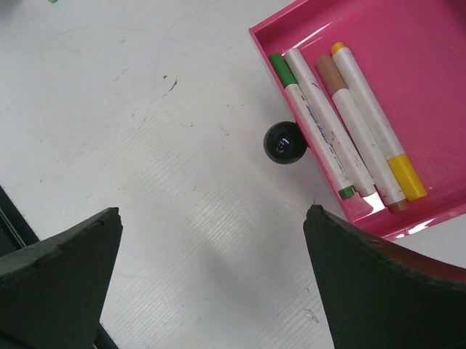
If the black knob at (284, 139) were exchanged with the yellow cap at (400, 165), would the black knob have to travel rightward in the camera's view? yes
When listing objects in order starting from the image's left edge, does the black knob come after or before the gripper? after
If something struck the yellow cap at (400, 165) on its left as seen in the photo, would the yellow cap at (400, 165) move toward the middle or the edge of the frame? the edge
